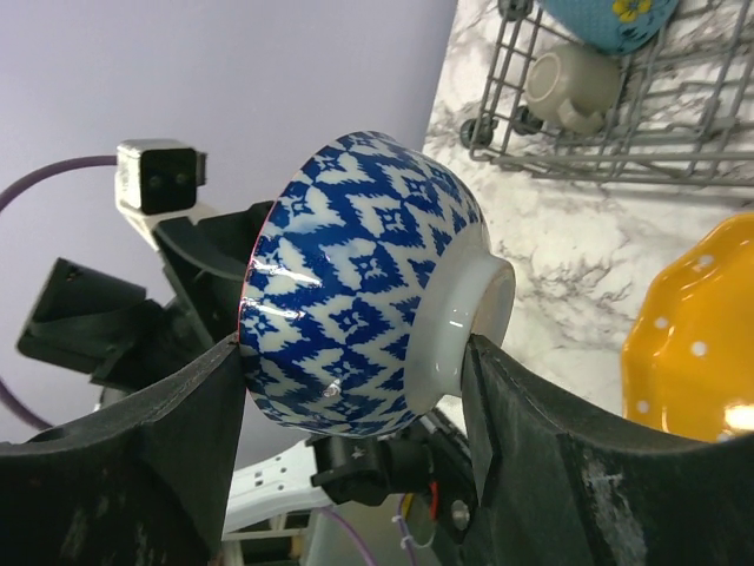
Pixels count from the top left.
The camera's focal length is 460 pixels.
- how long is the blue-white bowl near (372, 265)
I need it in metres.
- The real-world length of the blue-white bowl near (372, 265) comes to approximately 0.097 m.
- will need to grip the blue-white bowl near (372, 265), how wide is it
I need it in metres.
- The physical width of the blue-white bowl near (372, 265) comes out to 0.068 m.
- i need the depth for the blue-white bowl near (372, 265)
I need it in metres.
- The blue-white bowl near (372, 265) appears at a camera distance of 0.127 m.
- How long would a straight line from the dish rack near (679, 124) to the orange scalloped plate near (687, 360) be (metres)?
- The Euclidean distance from the dish rack near (679, 124) to the orange scalloped plate near (687, 360) measures 0.177 m.
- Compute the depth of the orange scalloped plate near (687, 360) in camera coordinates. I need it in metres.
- The depth of the orange scalloped plate near (687, 360) is 0.270 m.
